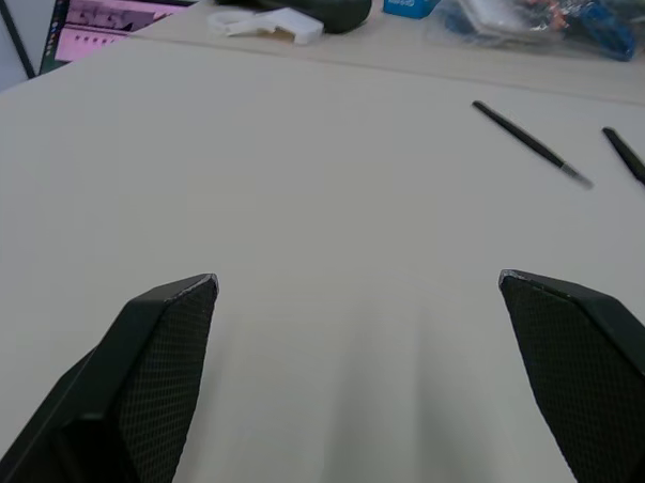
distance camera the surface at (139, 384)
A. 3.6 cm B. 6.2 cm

B. 6.2 cm

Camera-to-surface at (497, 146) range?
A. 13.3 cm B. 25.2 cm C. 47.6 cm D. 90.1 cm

B. 25.2 cm

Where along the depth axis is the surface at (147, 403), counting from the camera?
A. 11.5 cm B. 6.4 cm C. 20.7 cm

B. 6.4 cm

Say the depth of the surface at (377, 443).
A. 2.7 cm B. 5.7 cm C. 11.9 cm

C. 11.9 cm

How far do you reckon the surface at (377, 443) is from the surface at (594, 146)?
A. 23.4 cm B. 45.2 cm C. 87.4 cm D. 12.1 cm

A. 23.4 cm

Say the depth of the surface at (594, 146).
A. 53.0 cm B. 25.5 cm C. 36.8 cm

B. 25.5 cm

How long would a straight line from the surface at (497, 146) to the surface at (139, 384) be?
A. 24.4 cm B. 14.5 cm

A. 24.4 cm

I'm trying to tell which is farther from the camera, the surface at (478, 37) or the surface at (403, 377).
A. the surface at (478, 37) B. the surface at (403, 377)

A. the surface at (478, 37)

